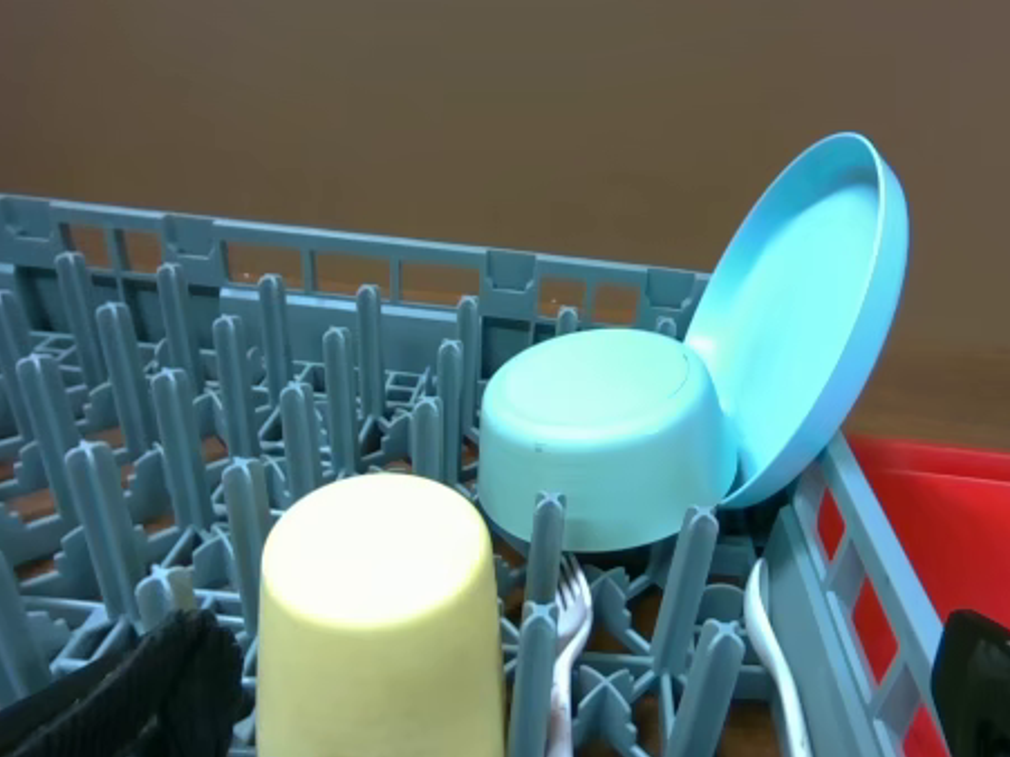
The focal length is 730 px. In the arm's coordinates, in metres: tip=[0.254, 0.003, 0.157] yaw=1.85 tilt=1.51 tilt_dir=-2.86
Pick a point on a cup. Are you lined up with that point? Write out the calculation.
Cup: pixel (381, 625)
Where the gripper would land, going straight down: below the picture
Gap right in the picture ≈ -0.040 m
Gap up in the picture ≈ 0.051 m
Picture right, in the arm's axes = (cos(yaw), sin(yaw)) = (cos(1.85), sin(1.85)) = (-0.276, 0.961)
Picture up, in the arm's axes = (-sin(yaw), cos(yaw)) = (-0.961, -0.276)
Move = gap right · picture right + gap up · picture up = -0.040 · (-0.276, 0.961) + 0.051 · (-0.961, -0.276) = (-0.038, -0.053) m
New position = tip + move = (0.254, 0.003) + (-0.038, -0.053) = (0.216, -0.050) m
Length of the move = √((-0.038)² + (-0.053)²) = 0.065 m
Lined up (within 0.02 m)? 0.065 ≥ 0.02, so no
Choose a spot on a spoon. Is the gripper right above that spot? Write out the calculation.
Spoon: pixel (771, 661)
Where the gripper would land, going straight down: below the picture
Gap right in the picture ≈ 0.084 m
Gap up in the picture ≈ 0.118 m
Picture right, in the arm's axes = (cos(yaw), sin(yaw)) = (cos(1.85), sin(1.85)) = (-0.276, 0.961)
Picture up, in the arm's axes = (-sin(yaw), cos(yaw)) = (-0.961, -0.276)
Move = gap right · picture right + gap up · picture up = 0.084 · (-0.276, 0.961) + 0.118 · (-0.961, -0.276) = (-0.137, 0.048) m
New position = tip + move = (0.254, 0.003) + (-0.137, 0.048) = (0.117, 0.051) m
Length of the move = √((-0.137)² + 0.048²) = 0.145 m
Lined up (within 0.02 m)? 0.145 ≥ 0.02, so no
